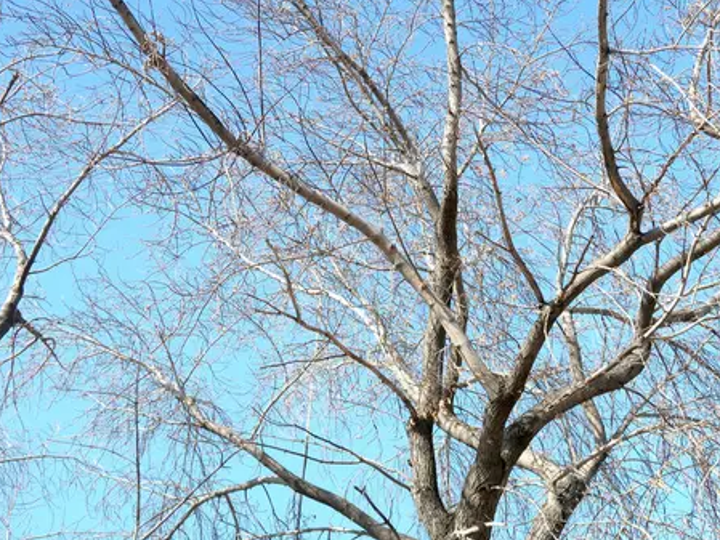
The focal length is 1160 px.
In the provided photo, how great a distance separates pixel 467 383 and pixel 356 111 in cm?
158

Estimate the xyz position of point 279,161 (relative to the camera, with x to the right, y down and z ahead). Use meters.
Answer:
(-0.38, -0.52, 5.56)

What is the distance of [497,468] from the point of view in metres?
5.45

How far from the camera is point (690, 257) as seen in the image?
4565 millimetres

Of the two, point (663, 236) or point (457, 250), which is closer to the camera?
point (663, 236)

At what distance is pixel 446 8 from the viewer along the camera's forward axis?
6209 millimetres

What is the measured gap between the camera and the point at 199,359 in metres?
6.20

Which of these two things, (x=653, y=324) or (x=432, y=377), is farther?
(x=432, y=377)

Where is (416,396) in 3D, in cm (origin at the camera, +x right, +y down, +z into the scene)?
(31, 70, 636)

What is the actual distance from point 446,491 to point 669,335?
74.8 inches

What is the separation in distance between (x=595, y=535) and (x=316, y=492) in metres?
1.71

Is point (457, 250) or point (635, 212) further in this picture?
point (457, 250)

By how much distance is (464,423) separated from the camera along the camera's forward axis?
6112 millimetres

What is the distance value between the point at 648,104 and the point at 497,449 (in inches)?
67.9

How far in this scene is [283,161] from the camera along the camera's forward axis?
18.3 ft

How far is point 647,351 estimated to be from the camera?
5.28 meters

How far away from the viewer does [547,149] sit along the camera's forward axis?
5365 millimetres

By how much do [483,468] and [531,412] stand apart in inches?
13.8

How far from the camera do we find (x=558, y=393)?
18.0 ft

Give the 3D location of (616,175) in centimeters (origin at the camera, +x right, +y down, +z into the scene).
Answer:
(112, -41, 504)

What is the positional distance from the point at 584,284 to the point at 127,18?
2343mm
